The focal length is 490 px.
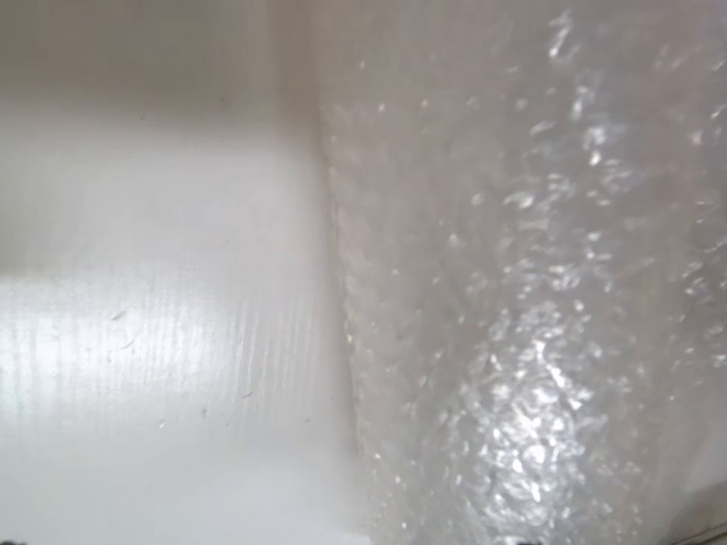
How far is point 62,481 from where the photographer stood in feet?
0.485

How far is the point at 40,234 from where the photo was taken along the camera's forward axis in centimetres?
12.1

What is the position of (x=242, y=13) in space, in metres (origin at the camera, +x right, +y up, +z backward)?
(-0.034, 0.067, -0.133)

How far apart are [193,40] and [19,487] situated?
14.2cm

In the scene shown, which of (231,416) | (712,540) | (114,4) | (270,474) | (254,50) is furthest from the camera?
(712,540)

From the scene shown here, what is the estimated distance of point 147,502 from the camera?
16.9cm

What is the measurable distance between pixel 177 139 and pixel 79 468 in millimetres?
108

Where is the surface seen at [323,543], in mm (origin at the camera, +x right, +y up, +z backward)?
(-20, -121, -230)

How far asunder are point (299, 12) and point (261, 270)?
0.243 feet

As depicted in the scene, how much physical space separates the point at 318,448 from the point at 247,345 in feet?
0.204

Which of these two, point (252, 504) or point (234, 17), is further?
point (252, 504)

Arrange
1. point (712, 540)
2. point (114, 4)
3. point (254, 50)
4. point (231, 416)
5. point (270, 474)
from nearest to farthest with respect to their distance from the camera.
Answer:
point (114, 4) → point (254, 50) → point (231, 416) → point (270, 474) → point (712, 540)

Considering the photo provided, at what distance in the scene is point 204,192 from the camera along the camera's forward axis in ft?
0.470

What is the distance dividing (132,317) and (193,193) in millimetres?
41

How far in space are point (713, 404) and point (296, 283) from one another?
35.1cm

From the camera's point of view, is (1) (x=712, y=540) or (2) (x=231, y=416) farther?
(1) (x=712, y=540)

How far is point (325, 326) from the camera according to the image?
0.609ft

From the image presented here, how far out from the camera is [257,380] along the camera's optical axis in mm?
177

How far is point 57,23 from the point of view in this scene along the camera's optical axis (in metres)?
0.109

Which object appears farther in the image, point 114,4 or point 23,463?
point 23,463

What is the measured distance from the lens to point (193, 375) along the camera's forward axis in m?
0.162

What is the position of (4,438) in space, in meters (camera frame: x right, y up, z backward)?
(-0.112, -0.049, -0.133)

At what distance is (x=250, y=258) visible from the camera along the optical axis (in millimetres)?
159
